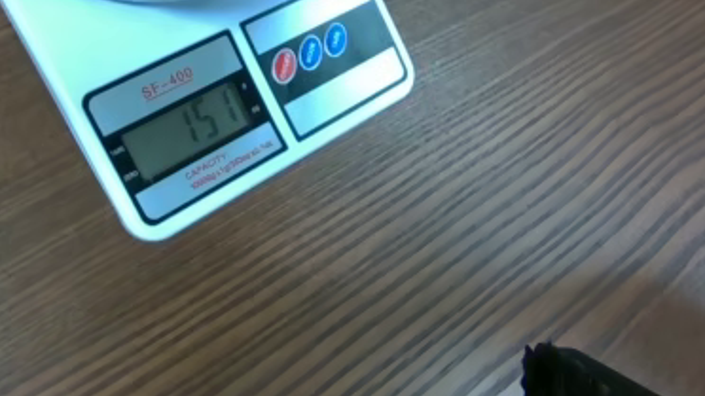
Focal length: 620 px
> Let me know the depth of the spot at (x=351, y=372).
About 27.5 cm
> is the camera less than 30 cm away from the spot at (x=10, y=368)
Yes
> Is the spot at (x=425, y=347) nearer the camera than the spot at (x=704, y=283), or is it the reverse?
The spot at (x=425, y=347)
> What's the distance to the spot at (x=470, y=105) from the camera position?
About 32.6 cm
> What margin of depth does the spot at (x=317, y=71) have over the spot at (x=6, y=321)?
About 5.4 cm
